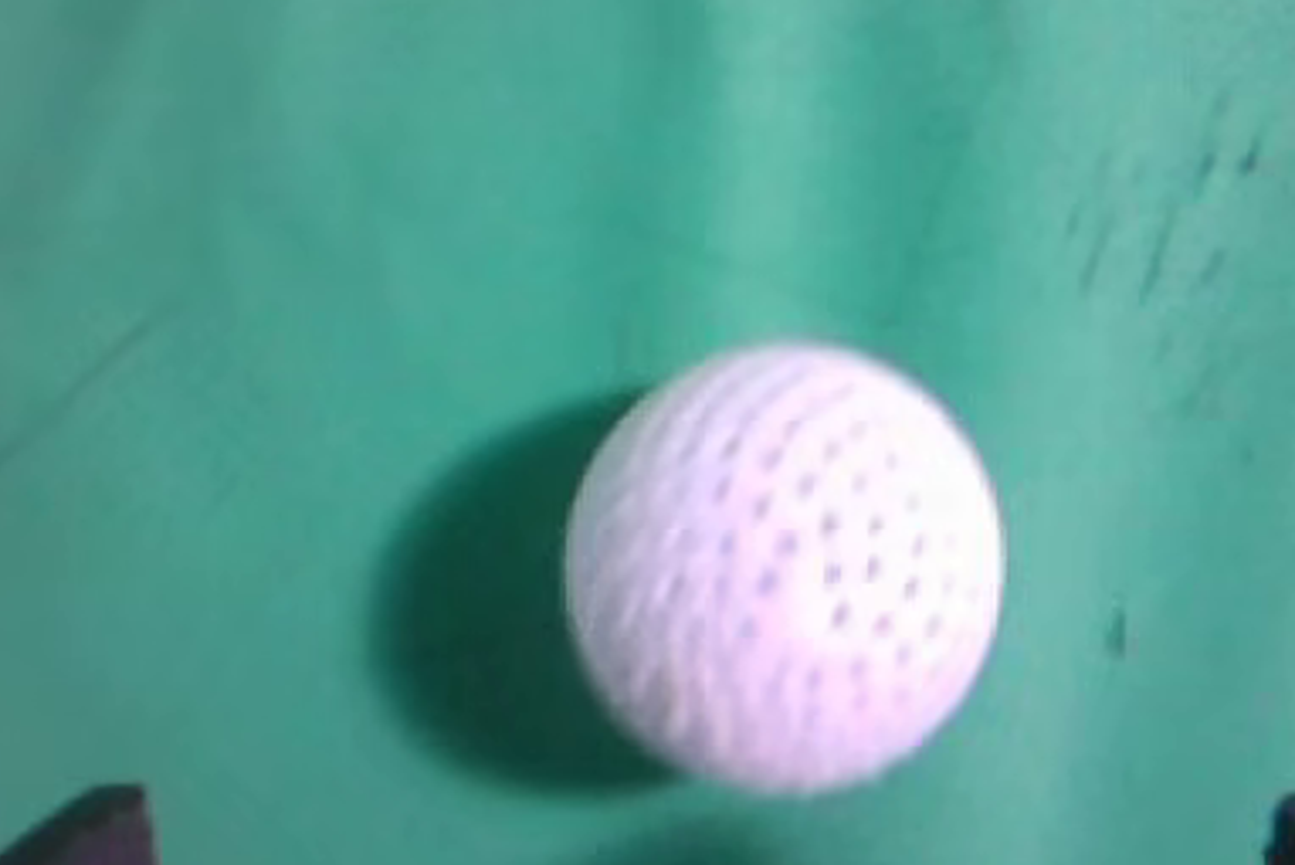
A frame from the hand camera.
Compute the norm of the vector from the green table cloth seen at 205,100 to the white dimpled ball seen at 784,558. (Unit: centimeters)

Around 8.6 centimeters.

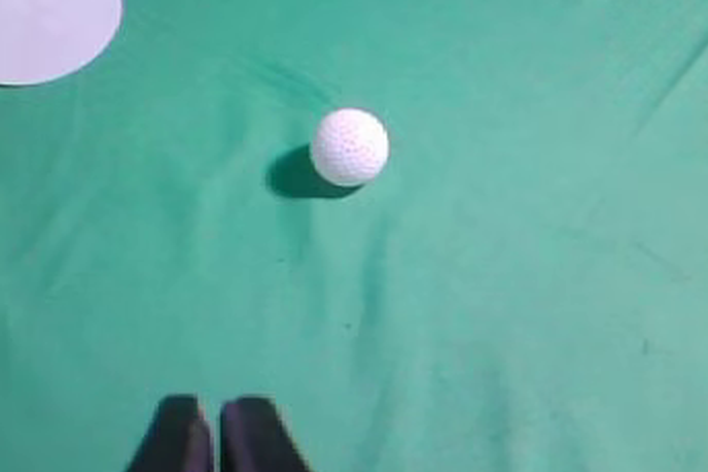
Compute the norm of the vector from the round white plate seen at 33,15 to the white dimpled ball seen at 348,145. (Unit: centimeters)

Around 27.6 centimeters.

